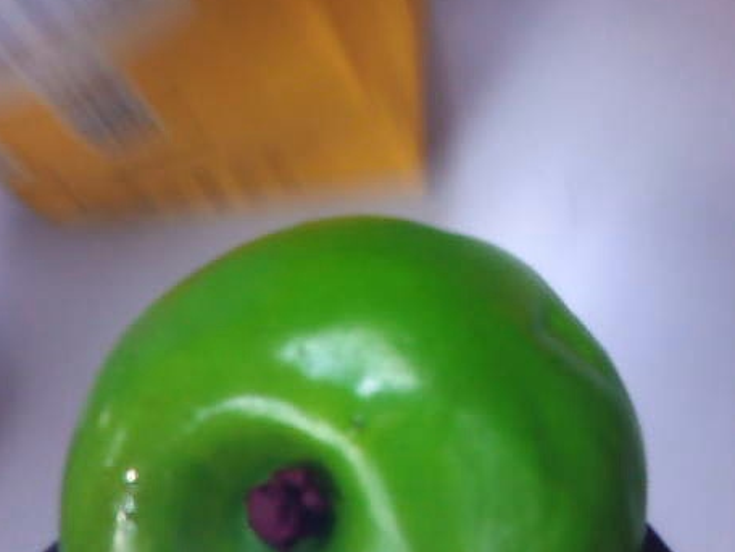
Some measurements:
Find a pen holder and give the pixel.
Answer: pen holder not visible
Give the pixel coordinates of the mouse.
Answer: can't see any mouse
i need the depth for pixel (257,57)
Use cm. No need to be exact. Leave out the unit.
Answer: 19
